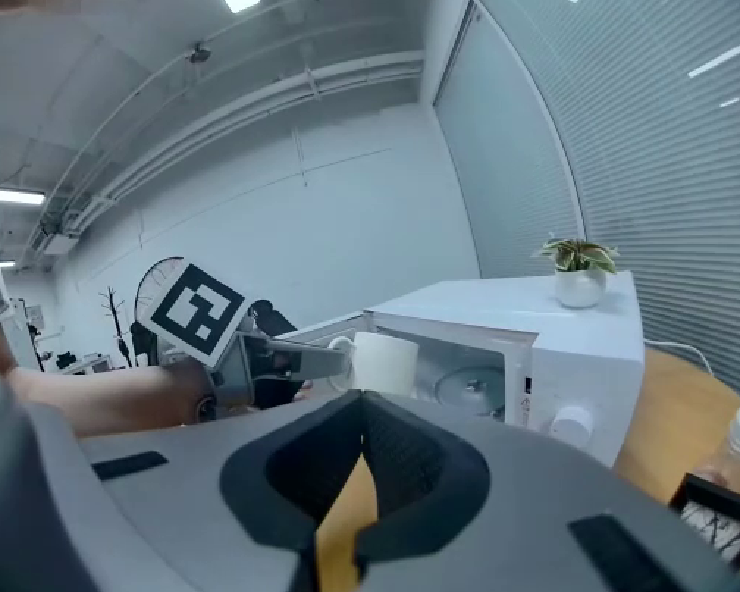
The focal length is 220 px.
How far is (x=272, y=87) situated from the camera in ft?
4.377

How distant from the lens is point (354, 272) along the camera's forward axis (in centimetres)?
204.2

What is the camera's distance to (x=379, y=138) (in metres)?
1.892

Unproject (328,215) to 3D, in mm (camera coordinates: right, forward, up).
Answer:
(-398, 1994, 764)

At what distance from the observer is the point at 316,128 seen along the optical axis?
1892 mm

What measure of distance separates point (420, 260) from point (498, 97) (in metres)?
1.391

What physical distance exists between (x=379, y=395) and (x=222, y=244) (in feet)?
8.410

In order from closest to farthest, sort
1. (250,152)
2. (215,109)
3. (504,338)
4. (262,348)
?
(262,348), (504,338), (215,109), (250,152)

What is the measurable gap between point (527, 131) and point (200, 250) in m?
2.955

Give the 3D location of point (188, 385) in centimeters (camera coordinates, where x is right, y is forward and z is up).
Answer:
(-14.2, 14.1, -7.3)

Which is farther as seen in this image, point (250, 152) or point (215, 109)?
point (250, 152)

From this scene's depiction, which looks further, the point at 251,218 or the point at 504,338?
the point at 251,218

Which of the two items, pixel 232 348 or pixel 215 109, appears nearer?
pixel 232 348

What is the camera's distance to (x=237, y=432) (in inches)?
2.58

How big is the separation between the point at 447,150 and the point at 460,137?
0.294 metres

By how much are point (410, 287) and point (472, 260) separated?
625 millimetres

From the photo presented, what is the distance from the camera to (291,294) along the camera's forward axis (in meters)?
2.088

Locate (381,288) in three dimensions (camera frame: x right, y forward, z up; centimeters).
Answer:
(10.2, 204.6, 6.7)

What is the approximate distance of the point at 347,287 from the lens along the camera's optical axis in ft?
6.765

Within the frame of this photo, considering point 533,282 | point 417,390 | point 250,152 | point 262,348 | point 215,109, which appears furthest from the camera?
point 250,152

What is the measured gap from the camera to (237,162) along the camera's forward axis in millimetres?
1934

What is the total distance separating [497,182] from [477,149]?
304 mm

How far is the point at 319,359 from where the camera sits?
0.661ft
